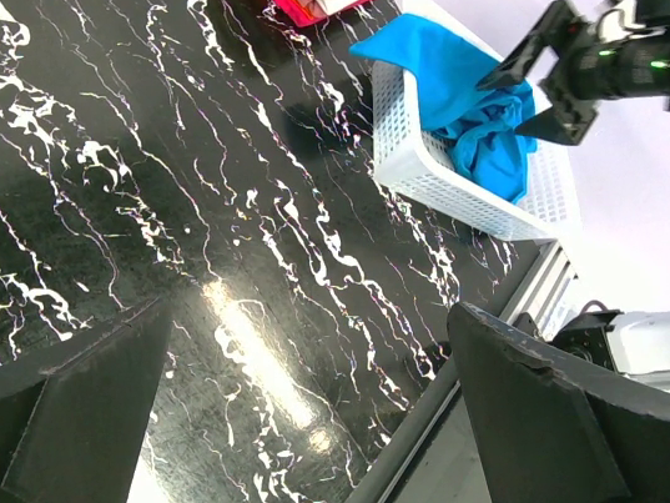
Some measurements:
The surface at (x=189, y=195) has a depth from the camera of 17.3 inches.
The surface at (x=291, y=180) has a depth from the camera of 20.6 inches.
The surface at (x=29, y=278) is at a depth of 13.3 inches.
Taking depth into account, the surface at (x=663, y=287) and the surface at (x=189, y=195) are 30.7 inches apart.
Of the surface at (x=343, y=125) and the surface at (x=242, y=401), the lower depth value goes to the surface at (x=242, y=401).
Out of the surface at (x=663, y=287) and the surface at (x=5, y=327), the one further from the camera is the surface at (x=663, y=287).
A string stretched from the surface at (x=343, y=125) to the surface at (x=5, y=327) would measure 16.7 inches.
